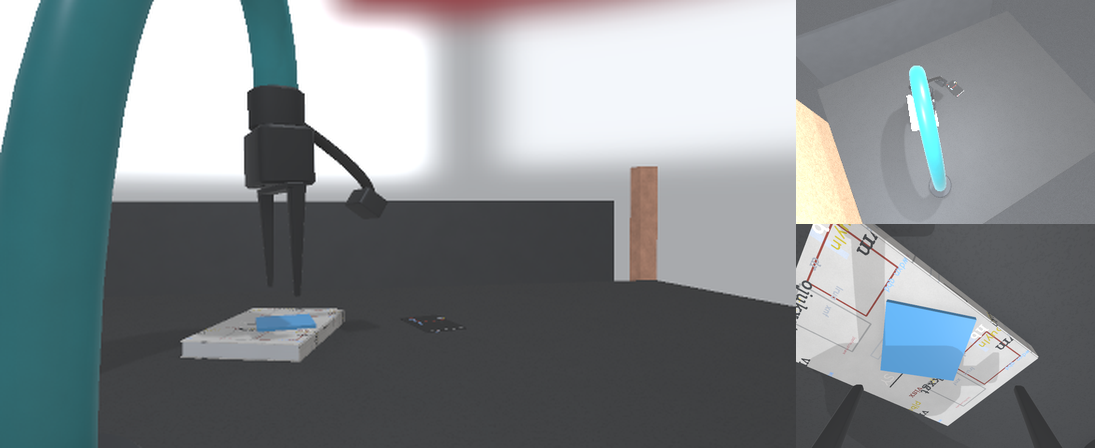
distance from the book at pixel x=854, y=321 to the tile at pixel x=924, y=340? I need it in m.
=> 0.05 m
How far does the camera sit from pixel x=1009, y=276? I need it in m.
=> 0.14 m
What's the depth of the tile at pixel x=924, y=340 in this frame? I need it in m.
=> 0.14 m
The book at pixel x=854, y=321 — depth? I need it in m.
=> 0.14 m
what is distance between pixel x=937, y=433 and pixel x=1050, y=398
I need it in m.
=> 0.14 m
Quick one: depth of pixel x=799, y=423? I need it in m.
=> 0.23 m
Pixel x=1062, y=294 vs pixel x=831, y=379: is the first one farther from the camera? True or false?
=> false
